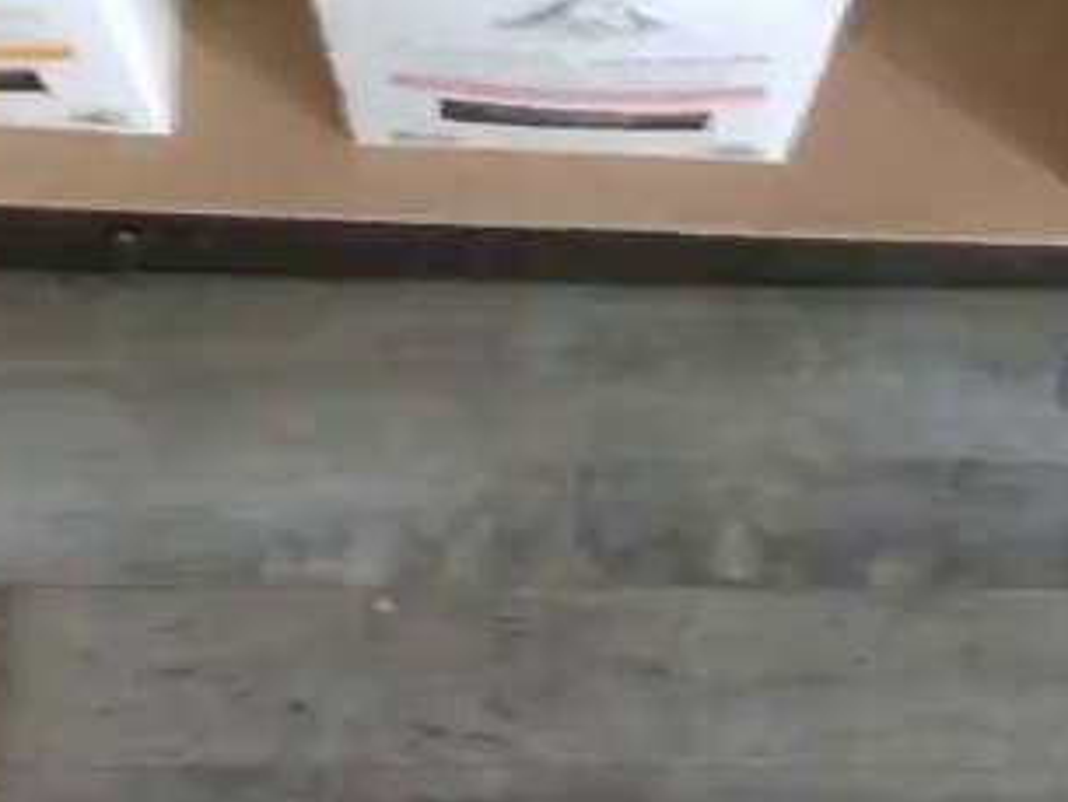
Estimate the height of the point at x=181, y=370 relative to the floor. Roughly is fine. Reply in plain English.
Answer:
It's 0 mm up.
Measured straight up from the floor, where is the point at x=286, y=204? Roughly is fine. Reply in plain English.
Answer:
It's 66 mm up.
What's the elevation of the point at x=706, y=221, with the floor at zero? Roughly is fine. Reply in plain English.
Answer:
It's 68 mm up.
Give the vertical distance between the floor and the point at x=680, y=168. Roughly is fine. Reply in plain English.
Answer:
Its height is 71 mm.
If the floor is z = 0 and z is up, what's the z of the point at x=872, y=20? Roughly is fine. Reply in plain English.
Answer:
It's 71 mm up.
